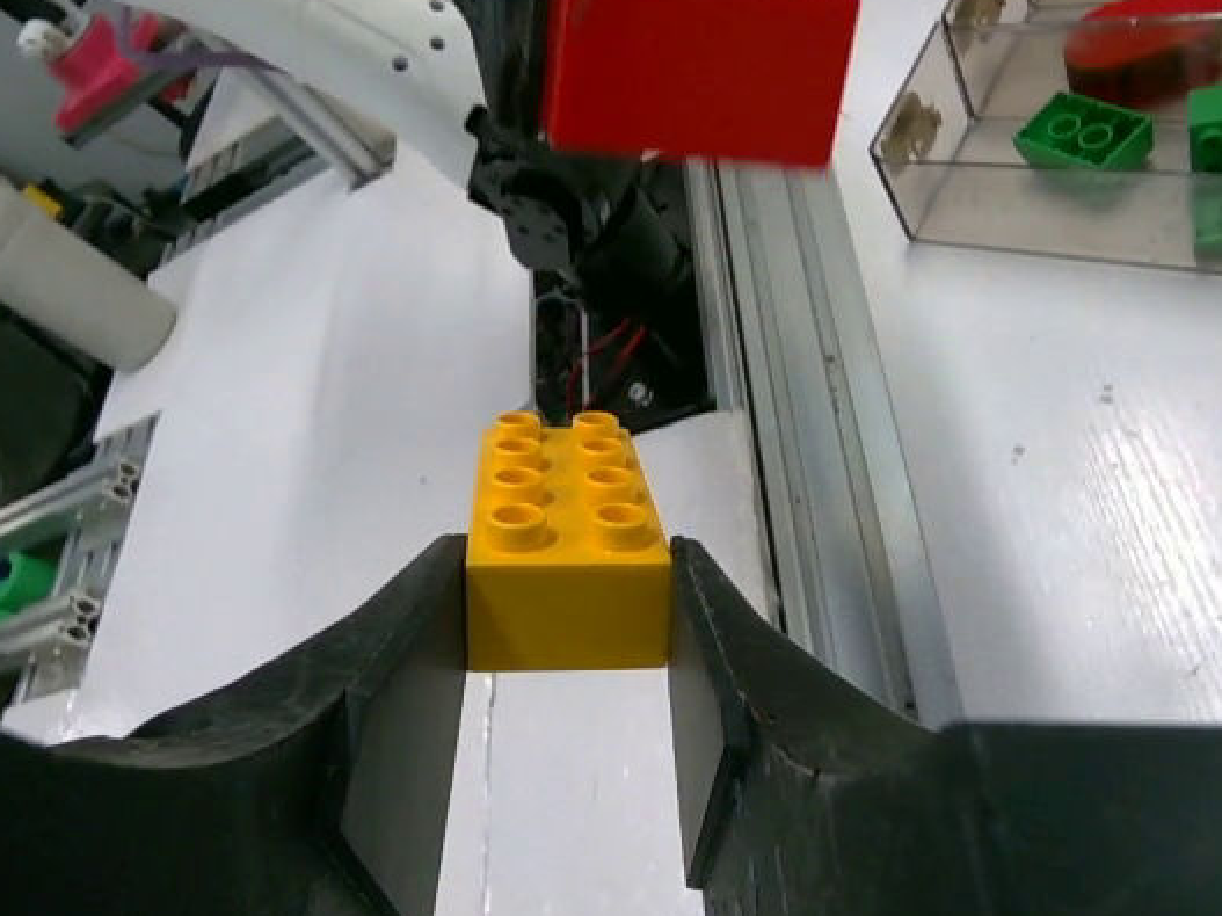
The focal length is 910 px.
For my lab report, what is the width of the yellow brick near (x=571, y=539)?
A: 2.0 cm
B: 3.0 cm
B: 3.0 cm
What's the depth of the yellow brick near (x=571, y=539) in this frame?
A: 7.9 cm
B: 4.4 cm
C: 25.3 cm
D: 14.1 cm
D: 14.1 cm
Estimate the true distance between the yellow brick near (x=571, y=539) and the red brick near (x=703, y=40).
A: 11.3 cm
B: 7.5 cm
B: 7.5 cm
If I'm looking through this camera, how far away is the red brick near (x=703, y=40)?
A: 9.4 cm
B: 5.1 cm
C: 31.7 cm
D: 17.2 cm
A: 9.4 cm
